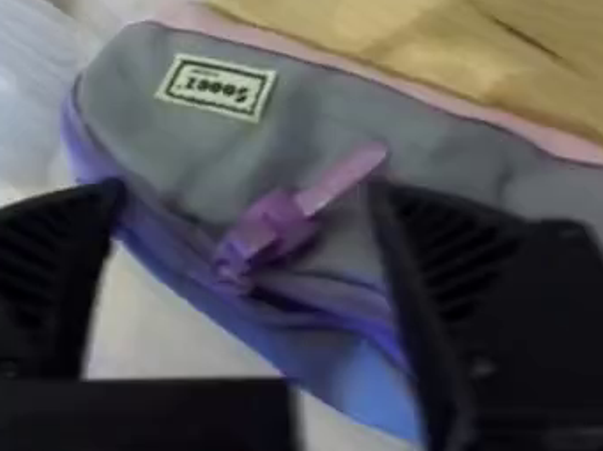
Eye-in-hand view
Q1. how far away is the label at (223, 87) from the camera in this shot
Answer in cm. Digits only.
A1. 22.4

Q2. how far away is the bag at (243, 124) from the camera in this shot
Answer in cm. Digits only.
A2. 21.6

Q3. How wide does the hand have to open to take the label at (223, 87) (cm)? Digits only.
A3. 1.9

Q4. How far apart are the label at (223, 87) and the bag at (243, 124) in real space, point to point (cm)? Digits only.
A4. 1.7

